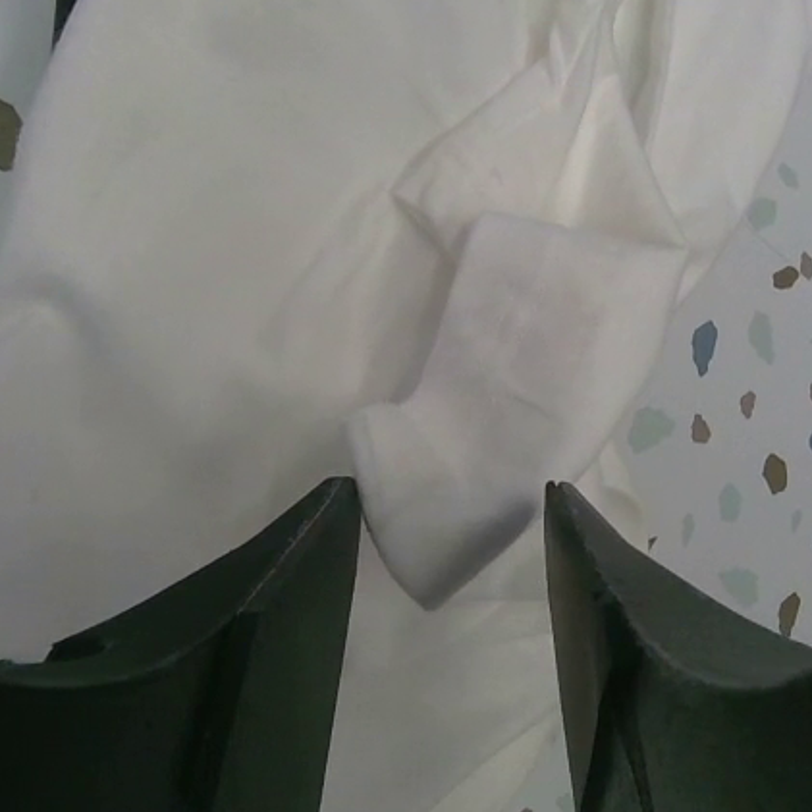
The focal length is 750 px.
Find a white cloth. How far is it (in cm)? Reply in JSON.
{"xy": [382, 172], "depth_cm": 19.3}
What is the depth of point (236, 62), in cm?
17.3
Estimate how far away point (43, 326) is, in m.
0.16
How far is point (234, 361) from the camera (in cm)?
18.1
